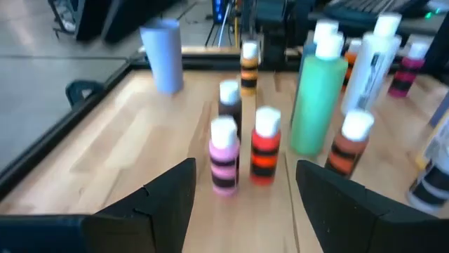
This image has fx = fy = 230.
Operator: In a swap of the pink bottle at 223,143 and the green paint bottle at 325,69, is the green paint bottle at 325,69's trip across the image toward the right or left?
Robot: left
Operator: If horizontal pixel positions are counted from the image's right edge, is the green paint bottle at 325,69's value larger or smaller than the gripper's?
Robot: smaller
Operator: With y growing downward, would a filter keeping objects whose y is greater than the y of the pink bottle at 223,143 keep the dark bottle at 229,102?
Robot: no
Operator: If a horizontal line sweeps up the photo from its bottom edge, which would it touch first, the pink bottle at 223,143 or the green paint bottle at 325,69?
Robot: the pink bottle
